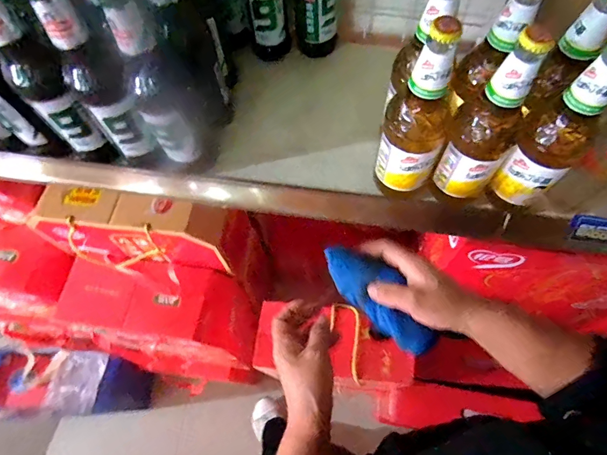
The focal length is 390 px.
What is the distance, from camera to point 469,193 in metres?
0.473

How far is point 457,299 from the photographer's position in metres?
0.377

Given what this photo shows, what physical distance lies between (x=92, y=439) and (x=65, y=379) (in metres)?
0.308

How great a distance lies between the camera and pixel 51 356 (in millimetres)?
1099

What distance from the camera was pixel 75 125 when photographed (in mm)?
497

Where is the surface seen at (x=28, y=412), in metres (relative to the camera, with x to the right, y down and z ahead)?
(-0.716, 0.484, 1.043)

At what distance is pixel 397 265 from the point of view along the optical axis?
1.364 feet

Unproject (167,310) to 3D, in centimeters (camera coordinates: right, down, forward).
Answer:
(-25.3, 15.4, 73.3)

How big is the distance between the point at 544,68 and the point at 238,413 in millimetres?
1241

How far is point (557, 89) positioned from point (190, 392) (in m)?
1.257

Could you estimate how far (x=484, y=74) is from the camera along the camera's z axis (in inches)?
16.38

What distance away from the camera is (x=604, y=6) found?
1.125ft

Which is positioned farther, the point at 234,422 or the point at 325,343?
the point at 234,422

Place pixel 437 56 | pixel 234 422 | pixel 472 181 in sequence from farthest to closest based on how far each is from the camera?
pixel 234 422 > pixel 472 181 > pixel 437 56

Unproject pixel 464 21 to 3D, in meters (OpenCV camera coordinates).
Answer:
(0.258, -0.329, 0.608)

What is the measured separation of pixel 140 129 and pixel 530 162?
0.460 metres

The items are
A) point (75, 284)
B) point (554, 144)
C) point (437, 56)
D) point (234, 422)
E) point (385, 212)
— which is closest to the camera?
point (437, 56)

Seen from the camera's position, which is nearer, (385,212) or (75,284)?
(385,212)

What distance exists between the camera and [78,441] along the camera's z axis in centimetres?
123.5

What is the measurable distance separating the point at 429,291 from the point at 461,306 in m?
0.034

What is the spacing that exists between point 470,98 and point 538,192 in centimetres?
13.6

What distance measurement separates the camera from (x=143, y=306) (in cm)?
73.7
